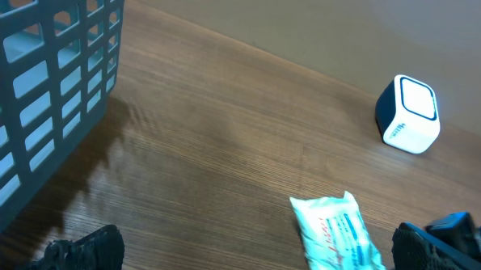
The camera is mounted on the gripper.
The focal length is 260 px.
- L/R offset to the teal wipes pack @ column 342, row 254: right: 7.8 cm
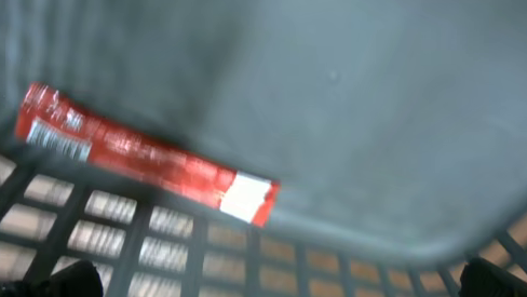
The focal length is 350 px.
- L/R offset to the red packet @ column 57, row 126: left: 12.7 cm
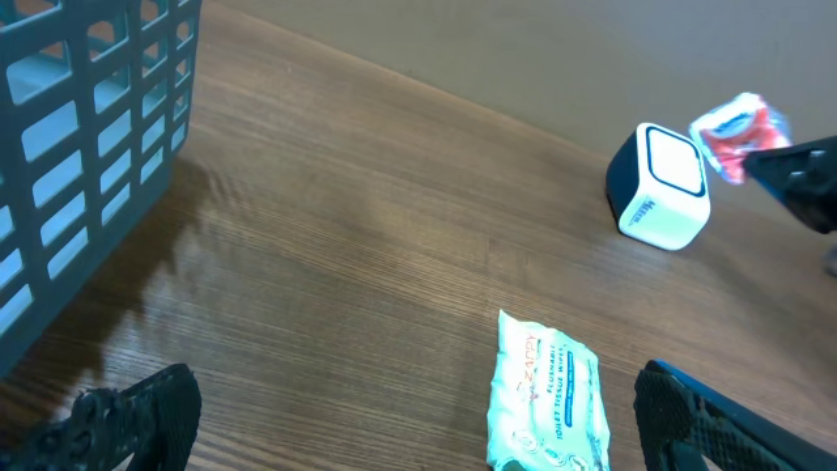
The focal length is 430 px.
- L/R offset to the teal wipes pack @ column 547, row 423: right: 7.3 cm
